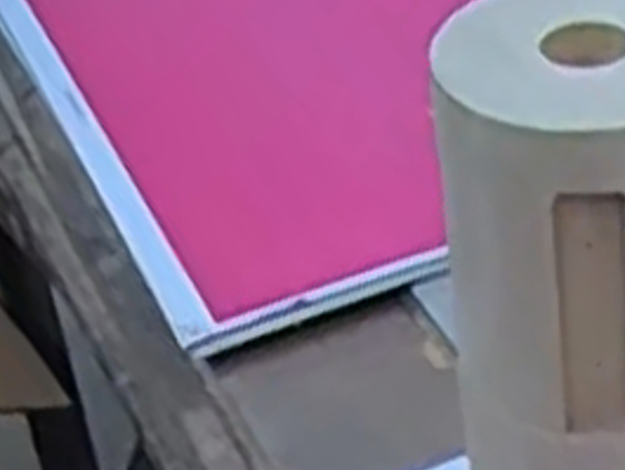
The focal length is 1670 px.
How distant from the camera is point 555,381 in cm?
44.4

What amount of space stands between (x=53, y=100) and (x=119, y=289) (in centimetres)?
16.0

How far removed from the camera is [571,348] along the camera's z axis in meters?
0.435

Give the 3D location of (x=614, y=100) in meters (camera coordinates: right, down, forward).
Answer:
(0.075, -0.033, 0.409)

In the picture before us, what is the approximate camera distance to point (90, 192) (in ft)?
2.593

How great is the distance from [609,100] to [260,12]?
832 mm

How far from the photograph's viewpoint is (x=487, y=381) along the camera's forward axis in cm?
46.9

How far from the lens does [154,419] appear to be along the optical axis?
686 mm

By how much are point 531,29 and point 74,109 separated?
47.1cm

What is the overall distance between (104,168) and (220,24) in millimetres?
413

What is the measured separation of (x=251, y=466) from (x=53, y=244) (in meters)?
0.231

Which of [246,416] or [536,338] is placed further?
[246,416]

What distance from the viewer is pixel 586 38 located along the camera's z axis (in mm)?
431

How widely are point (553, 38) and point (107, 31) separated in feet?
2.478

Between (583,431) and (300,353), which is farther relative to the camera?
(300,353)

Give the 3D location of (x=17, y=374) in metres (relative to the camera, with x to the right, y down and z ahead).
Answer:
(-0.217, 0.103, 1.261)

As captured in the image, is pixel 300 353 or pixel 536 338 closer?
pixel 536 338

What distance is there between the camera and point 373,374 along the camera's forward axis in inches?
25.06

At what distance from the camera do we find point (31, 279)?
42.16 inches

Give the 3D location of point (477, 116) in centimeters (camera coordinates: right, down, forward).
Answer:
(4.0, -2.9, 40.8)

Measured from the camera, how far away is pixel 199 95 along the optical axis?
124.2cm
